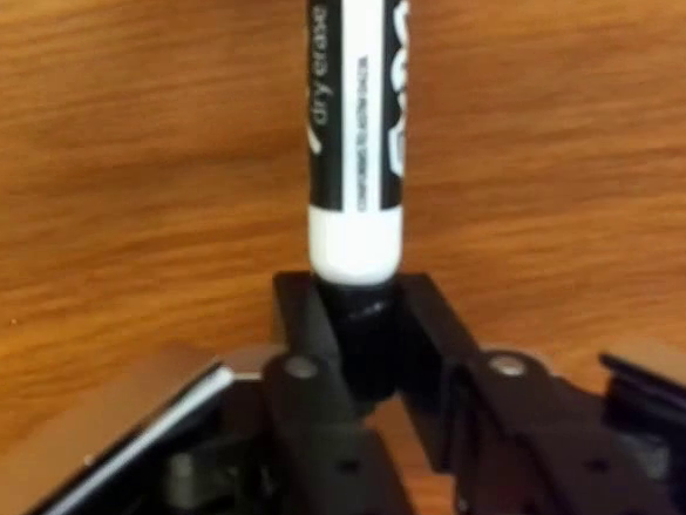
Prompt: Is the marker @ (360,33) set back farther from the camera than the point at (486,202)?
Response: nope

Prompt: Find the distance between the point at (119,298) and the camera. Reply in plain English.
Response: Judging by eye, the point at (119,298) is 21.7 cm from the camera.

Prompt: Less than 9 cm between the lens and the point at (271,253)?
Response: nope

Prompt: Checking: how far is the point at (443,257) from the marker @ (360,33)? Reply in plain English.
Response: The distance separating the point at (443,257) and the marker @ (360,33) is roughly 8.2 cm.

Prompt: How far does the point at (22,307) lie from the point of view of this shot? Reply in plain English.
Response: Looking through the camera, the point at (22,307) is about 21.7 cm away.

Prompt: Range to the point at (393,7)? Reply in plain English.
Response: From where the picture was taken, the point at (393,7) is about 14.4 cm away.

